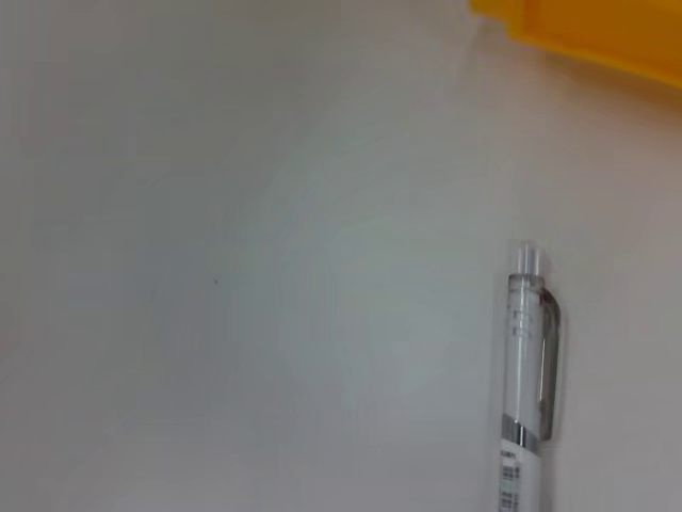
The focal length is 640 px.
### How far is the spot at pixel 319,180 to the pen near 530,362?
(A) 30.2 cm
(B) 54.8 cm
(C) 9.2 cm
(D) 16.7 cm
C

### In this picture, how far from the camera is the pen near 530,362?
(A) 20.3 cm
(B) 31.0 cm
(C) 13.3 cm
A

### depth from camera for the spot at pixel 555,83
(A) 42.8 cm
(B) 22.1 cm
B

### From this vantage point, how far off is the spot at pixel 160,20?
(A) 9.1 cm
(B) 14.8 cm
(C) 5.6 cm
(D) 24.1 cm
D

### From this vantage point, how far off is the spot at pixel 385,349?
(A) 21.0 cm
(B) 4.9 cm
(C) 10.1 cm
A

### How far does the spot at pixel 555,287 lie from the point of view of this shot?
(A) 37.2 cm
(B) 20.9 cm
B

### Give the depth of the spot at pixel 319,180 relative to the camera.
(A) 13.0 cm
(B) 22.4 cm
B

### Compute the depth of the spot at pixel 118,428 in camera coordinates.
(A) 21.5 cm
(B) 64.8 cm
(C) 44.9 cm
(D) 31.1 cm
A

